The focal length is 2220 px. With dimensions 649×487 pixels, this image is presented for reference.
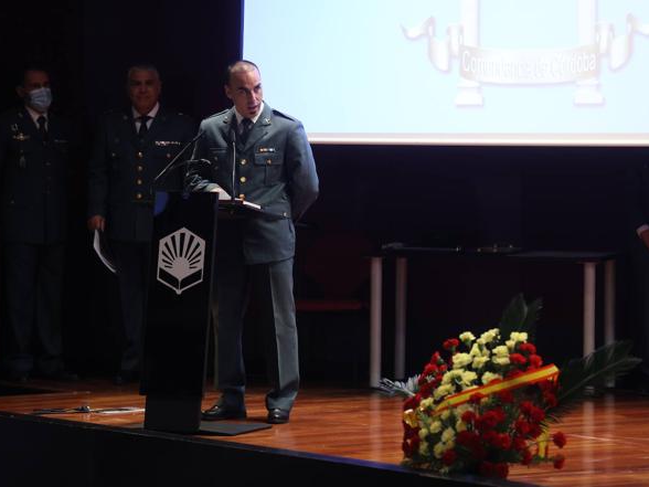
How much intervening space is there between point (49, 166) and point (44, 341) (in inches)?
38.3

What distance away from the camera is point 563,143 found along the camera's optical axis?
10.8m

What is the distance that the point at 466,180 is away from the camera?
12250 millimetres

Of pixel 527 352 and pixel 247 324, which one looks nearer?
pixel 527 352

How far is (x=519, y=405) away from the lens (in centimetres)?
616

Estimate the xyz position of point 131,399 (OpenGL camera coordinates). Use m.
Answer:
(-0.93, -0.75, -10.66)

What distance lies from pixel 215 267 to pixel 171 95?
386 centimetres

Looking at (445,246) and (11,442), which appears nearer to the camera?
(11,442)

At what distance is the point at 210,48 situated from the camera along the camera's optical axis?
1283 centimetres

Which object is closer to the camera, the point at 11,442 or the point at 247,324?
the point at 11,442

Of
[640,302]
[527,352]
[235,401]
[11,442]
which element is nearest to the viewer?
[527,352]

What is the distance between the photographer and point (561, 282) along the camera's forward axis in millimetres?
11971

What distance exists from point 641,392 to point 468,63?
73.6 inches

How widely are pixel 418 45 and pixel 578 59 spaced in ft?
3.18

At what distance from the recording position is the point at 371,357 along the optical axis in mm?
11765

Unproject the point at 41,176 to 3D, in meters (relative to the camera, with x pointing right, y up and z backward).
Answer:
(-1.56, 0.37, -12.26)

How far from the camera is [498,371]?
20.6 feet

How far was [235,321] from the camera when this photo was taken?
918cm

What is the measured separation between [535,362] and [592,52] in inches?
187

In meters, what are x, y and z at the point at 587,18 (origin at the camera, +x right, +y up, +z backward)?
(1.27, 1.09, -10.71)

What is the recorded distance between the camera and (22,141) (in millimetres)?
12193

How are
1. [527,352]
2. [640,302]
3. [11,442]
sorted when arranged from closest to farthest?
[527,352]
[11,442]
[640,302]

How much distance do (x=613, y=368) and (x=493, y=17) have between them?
4.92m
